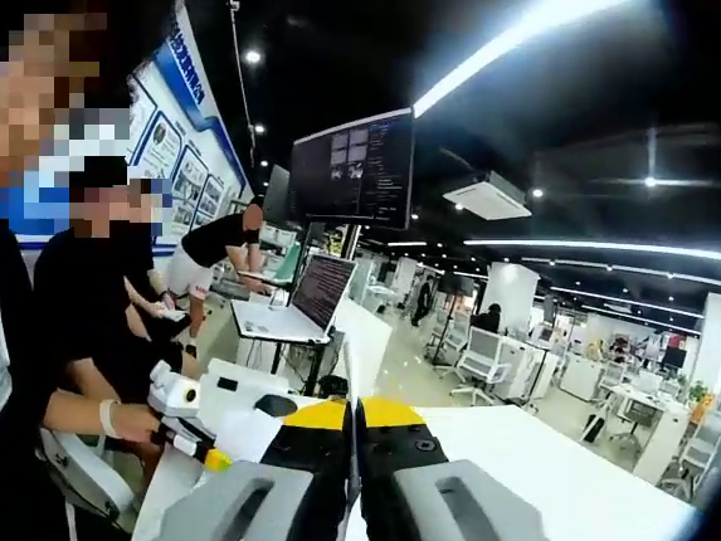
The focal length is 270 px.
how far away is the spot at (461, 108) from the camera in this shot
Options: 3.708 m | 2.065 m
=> 2.065 m
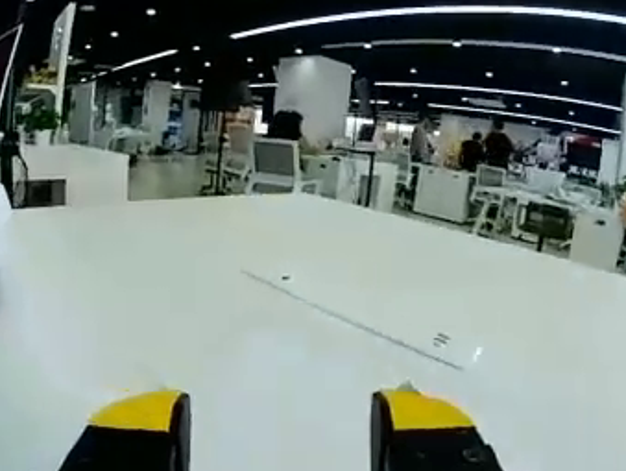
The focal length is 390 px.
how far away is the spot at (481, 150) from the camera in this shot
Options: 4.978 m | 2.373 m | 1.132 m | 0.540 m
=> 4.978 m
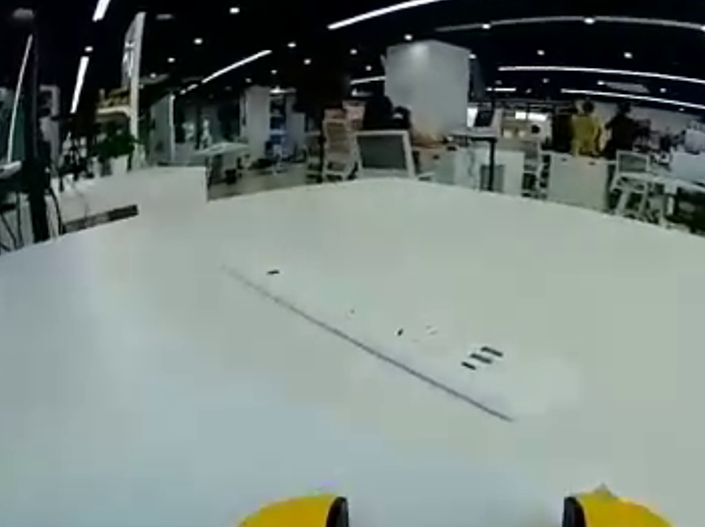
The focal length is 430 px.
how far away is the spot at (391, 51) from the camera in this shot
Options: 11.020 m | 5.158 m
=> 5.158 m
